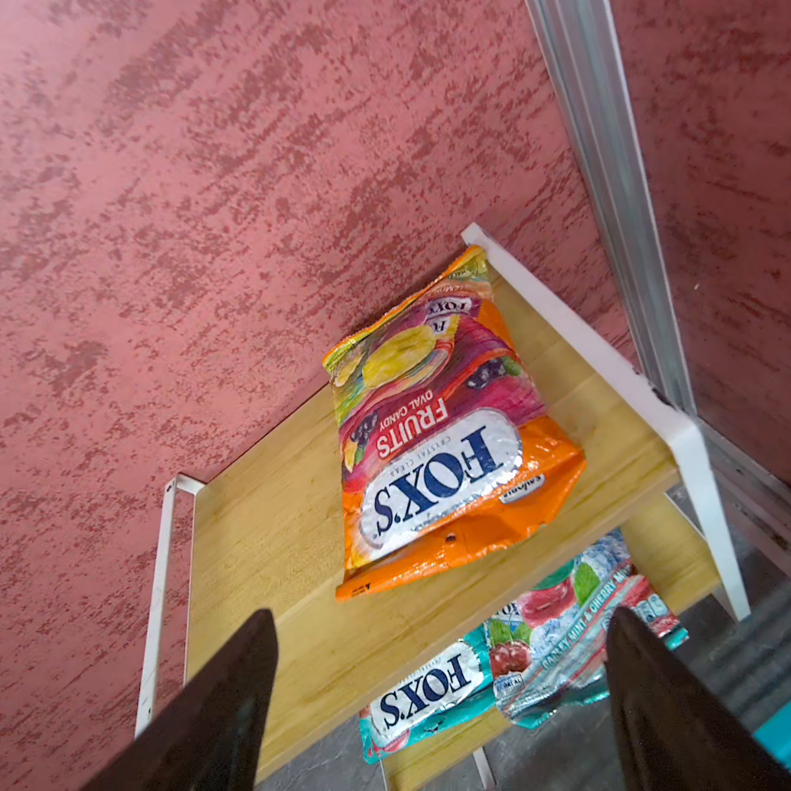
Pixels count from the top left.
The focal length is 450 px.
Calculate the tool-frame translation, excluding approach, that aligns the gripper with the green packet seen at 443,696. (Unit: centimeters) 1.0 to the right, 25.4 down
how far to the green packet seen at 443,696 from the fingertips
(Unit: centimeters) 28.8
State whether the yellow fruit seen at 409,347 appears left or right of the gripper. left
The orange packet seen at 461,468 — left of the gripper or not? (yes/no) no
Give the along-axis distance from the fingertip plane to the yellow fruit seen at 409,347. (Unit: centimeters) 17.5
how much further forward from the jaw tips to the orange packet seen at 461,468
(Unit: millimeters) 109
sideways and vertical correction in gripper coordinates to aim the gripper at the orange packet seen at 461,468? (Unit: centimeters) 1.5 to the right, 4.0 down
